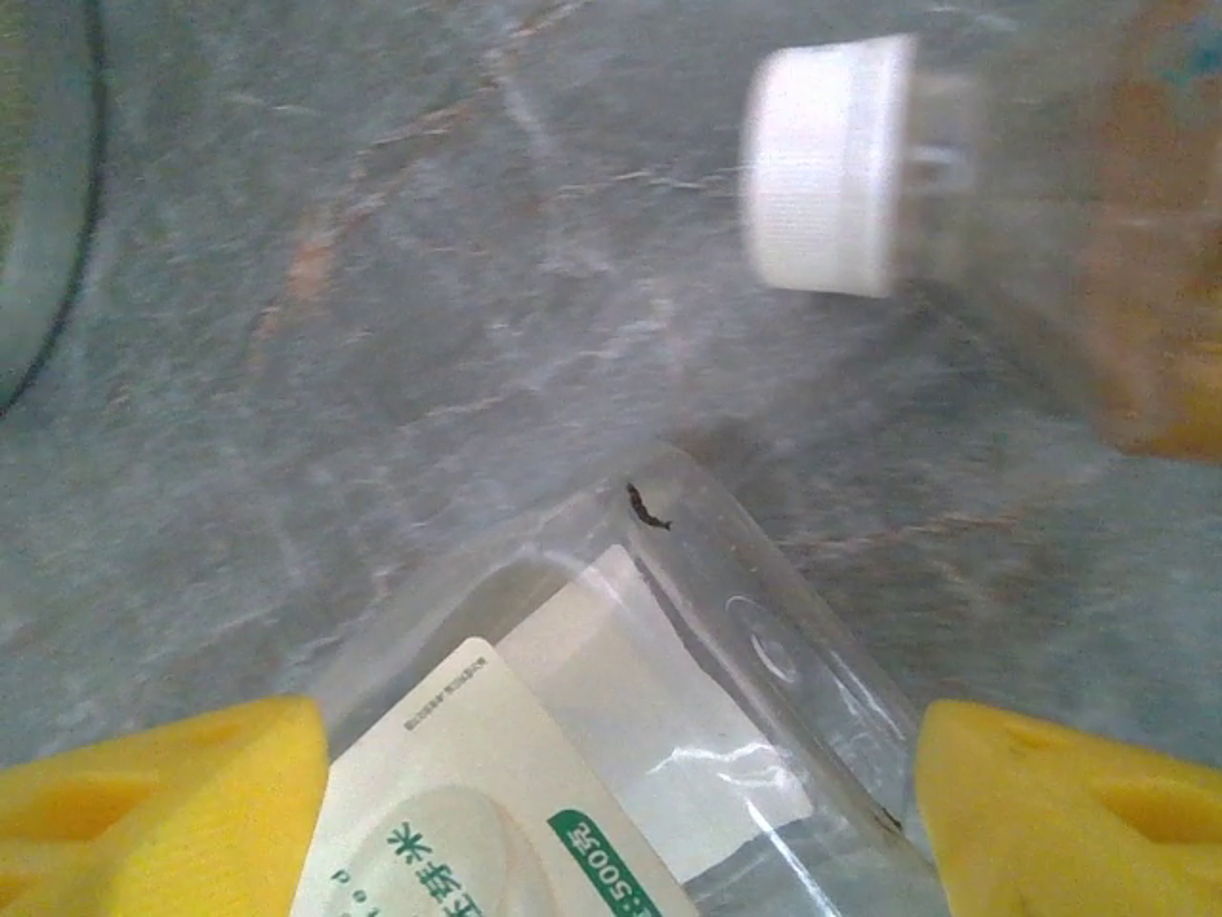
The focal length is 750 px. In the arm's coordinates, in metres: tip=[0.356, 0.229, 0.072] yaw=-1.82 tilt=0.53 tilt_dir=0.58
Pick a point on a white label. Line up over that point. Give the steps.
White label: pixel (464, 810)
Going straight down, the gripper lands at: (731, 612)
Offset right in the image ~ -0.024 m
Offset up in the image ~ -0.015 m
Image right, in the arm's axes = (cos(yaw), sin(yaw)) = (cos(-1.82), sin(-1.82)) = (-0.247, -0.969)
Image up, in the arm's axes = (-sin(yaw), cos(yaw)) = (0.969, -0.247)
Move = offset right * image right + offset up * image up = -0.024 * (-0.247, -0.969) + (-0.015) * (0.969, -0.247) = (-0.009, 0.027) m
Goal = tip + move = (0.356, 0.229) + (-0.009, 0.027) = (0.347, 0.256) m
Length of the move = sqrt((-0.009)**2 + 0.027**2) = 0.028 m
Lined up before moving (within 0.02 m)? 0.028 >= 0.02, so no
